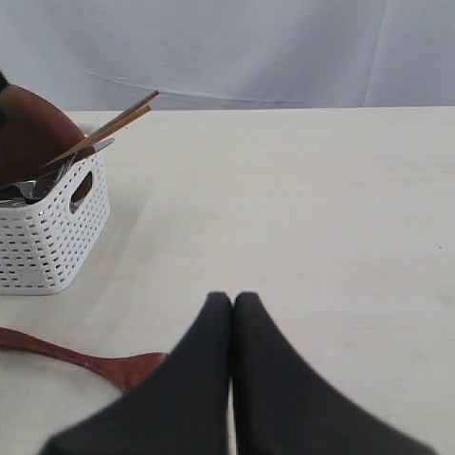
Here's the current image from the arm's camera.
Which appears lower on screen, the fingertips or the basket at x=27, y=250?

the fingertips

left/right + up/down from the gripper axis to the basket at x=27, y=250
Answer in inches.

left: 5.7 inches, down: 3.2 inches

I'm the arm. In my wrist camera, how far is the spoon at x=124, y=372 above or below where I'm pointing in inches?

down: 5.5 inches

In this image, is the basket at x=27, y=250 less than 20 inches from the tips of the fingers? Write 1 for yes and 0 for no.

1

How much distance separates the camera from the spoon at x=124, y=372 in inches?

approximately 12.4 inches

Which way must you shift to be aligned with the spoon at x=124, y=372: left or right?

left

